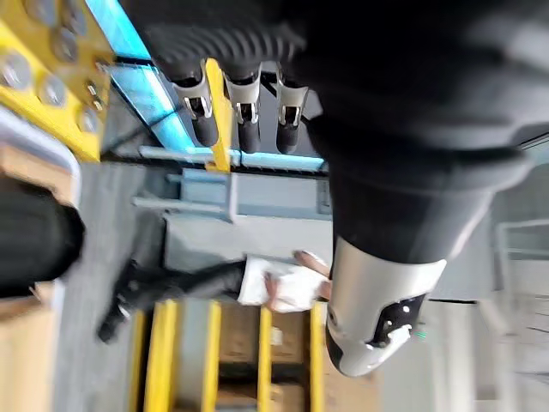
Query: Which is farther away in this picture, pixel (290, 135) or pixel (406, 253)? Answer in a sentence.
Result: Of pixel (290, 135) and pixel (406, 253), the one farther from the camera is pixel (290, 135).
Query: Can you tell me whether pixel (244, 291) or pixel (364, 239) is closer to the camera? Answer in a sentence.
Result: Between pixel (244, 291) and pixel (364, 239), the one closer to the camera is pixel (364, 239).
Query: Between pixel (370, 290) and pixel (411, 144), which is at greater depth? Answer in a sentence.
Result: Comparing pixel (411, 144) and pixel (370, 290), the more distant object is pixel (370, 290).
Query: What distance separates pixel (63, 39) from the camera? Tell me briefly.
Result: The photo places pixel (63, 39) at a depth of 650 millimeters.
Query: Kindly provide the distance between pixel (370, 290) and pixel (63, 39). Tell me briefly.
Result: The straight-line distance between pixel (370, 290) and pixel (63, 39) is 931 millimeters.
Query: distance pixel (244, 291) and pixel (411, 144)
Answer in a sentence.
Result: Pixel (411, 144) lies at a distance from pixel (244, 291) of about 1540 millimeters.
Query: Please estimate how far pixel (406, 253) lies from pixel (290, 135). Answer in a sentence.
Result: Measured point to point, pixel (406, 253) and pixel (290, 135) are 88 millimeters apart.
